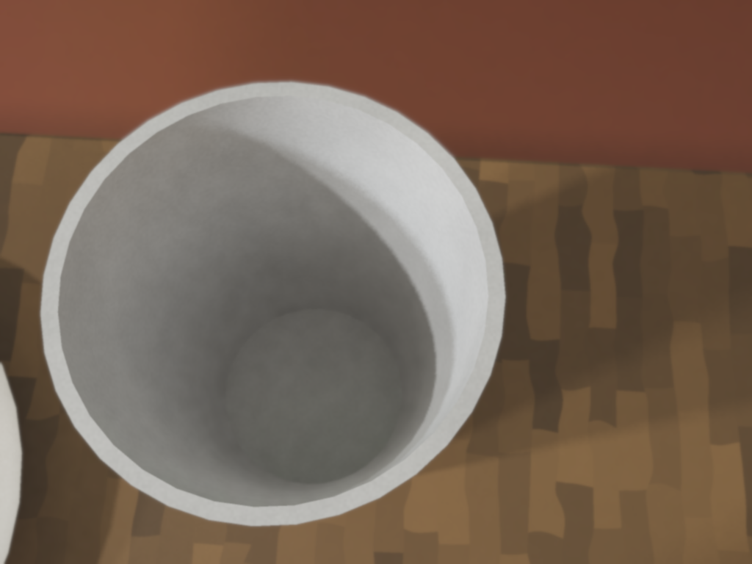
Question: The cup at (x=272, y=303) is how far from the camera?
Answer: about 25.3cm

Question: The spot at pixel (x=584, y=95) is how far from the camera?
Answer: about 102.9cm

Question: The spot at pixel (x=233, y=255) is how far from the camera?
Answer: about 21.8cm

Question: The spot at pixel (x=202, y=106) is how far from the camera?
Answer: about 16.6cm

